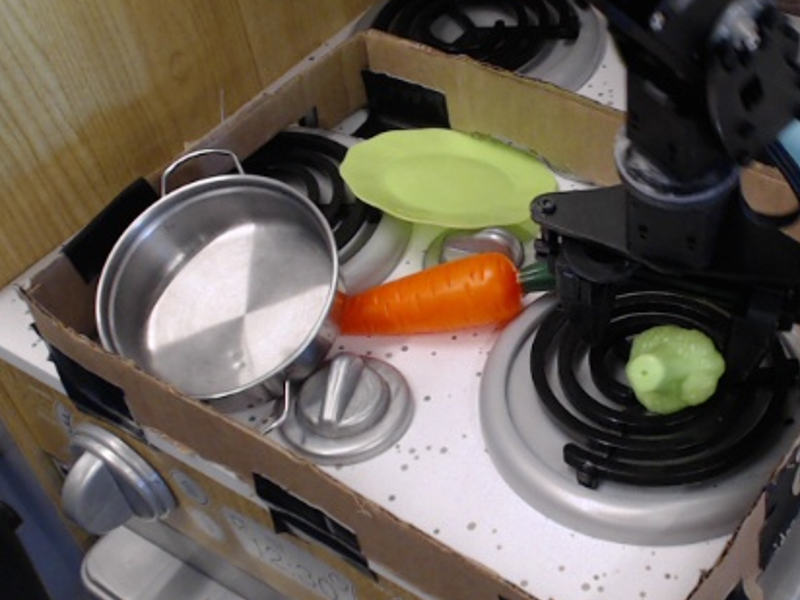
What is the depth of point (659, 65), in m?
0.334
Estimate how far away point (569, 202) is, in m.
0.409
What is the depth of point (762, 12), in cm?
29.8
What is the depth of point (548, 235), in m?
0.421
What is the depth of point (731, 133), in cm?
32.7
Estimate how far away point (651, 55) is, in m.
0.336
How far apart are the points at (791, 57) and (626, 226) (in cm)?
8.8
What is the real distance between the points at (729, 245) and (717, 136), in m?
0.073
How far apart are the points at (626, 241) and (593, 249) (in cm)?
2.4
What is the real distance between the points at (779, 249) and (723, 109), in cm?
9.0
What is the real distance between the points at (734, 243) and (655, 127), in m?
0.069
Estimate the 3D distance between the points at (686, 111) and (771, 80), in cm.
2.5
